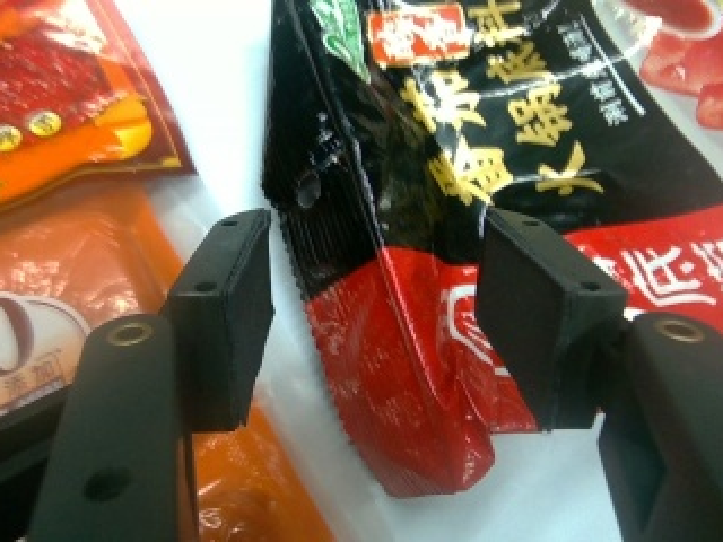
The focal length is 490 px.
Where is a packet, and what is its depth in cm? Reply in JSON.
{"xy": [477, 105], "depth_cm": 15.1}
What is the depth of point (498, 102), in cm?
15.0
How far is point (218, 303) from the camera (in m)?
0.076
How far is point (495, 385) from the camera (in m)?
0.107
